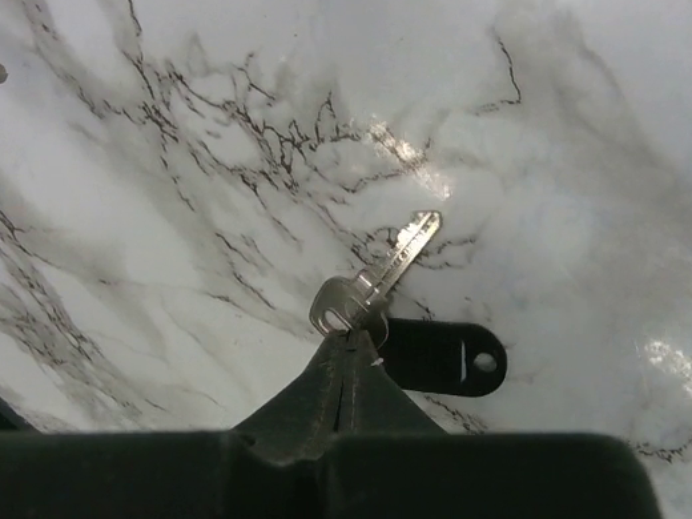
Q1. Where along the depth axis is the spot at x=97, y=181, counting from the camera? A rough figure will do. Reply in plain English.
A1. As far as I can tell, the spot at x=97, y=181 is 0.18 meters from the camera.

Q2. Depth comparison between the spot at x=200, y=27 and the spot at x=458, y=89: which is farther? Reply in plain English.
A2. Comparing the spot at x=200, y=27 with the spot at x=458, y=89, the object at greater depth is the spot at x=200, y=27.

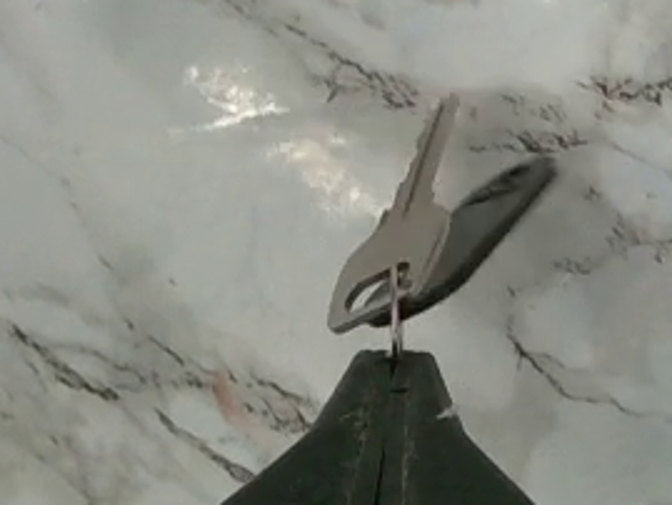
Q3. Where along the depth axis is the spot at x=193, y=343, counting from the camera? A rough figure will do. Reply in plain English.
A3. As far as I can tell, the spot at x=193, y=343 is 0.23 meters from the camera.

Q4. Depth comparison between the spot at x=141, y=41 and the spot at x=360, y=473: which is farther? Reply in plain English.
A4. Comparing the spot at x=141, y=41 with the spot at x=360, y=473, the object at greater depth is the spot at x=141, y=41.

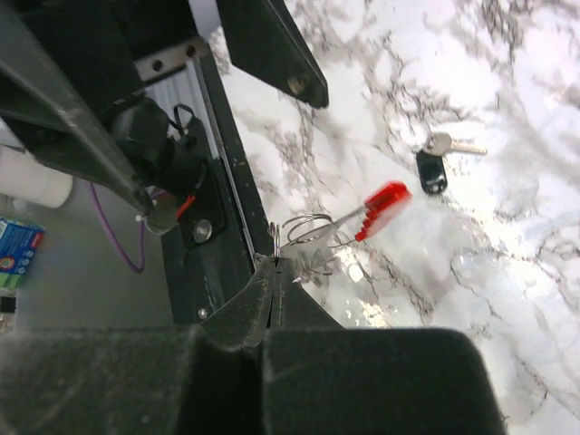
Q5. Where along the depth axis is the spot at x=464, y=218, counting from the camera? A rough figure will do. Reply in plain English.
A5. As far as I can tell, the spot at x=464, y=218 is 0.30 meters from the camera.

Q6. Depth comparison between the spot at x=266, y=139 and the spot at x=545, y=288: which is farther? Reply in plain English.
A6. Comparing the spot at x=266, y=139 with the spot at x=545, y=288, the object at greater depth is the spot at x=266, y=139.

